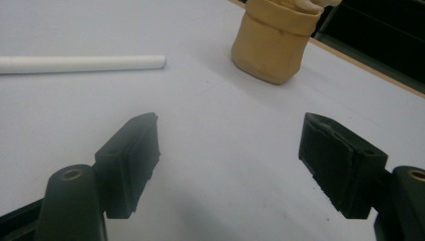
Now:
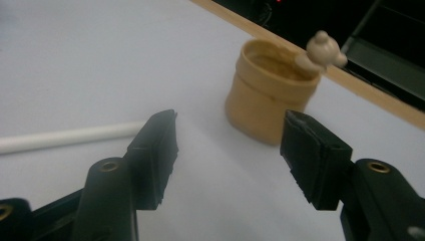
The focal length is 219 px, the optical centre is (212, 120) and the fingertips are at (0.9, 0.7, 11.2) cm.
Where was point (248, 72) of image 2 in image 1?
[259, 8]
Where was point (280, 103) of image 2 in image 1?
[287, 36]
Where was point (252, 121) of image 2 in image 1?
[260, 57]
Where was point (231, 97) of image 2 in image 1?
[238, 39]
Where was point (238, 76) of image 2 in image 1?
[247, 16]
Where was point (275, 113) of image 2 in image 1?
[283, 46]
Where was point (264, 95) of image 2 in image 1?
[273, 29]
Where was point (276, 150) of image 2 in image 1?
[283, 90]
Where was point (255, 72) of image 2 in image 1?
[266, 7]
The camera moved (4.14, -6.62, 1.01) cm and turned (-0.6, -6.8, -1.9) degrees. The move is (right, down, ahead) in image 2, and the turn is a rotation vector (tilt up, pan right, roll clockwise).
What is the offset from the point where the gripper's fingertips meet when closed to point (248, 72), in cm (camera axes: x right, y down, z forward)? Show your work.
Same point in image 1: (259, 8)
Lens distortion: small
With the camera's turn undone = (259, 8) rotated by (0.6, 6.8, 1.9) degrees = (291, 3)
Shift in y = 3 - 72 = -69 px
Pixels from centre = 3 - 120 = -117 px
Depth = (focal length * move down - pixels from centre * move ahead) / shift = (219 * (-6.62) - (-117) * 1.01) / (-69) = (-1449.78 - (-118.17)) / (-69) = -1331.61 / (-69) = 19.3 cm
Right of the camera = (x - centre x) * depth / focal length = (248 - 212) * 19.3 / 219 = 3.2 cm
Down from the camera = (y - centre y) * depth / focal length = (72 - 120) * 19.3 / 219 = -4.2 cm
From the fingertips = (right, down, depth) - fingertips = (3.2, -4.2, 19.3) - (0.9, 0.7, 11.2) = (2.3, -4.9, 8.1) cm
Would closing now pinch that exact spot? no
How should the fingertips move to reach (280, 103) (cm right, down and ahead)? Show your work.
Same point in image 1: (287, 36)
Lens distortion: small
With the camera's turn undone = (287, 36) rotated by (0.6, 6.8, 1.9) degrees = (321, 32)
Shift in y = 32 - 103 = -71 px
Pixels from centre = 32 - 120 = -88 px
Depth = (focal length * move down - pixels from centre * move ahead) / shift = (219 * (-6.62) - (-88) * 1.01) / (-71) = (-1449.78 - (-88.88)) / (-71) = -1360.9 / (-71) = 19.2 cm
Right of the camera = (x - centre x) * depth / focal length = (280 - 212) * 19.2 / 219 = 6.0 cm
Down from the camera = (y - centre y) * depth / focal length = (103 - 120) * 19.2 / 219 = -1.5 cm
From the fingertips = (right, down, depth) - fingertips = (6.0, -1.5, 19.2) - (0.9, 0.7, 11.2) = (5.1, -2.2, 8.0) cm
Would closing now pinch that exact spot? no
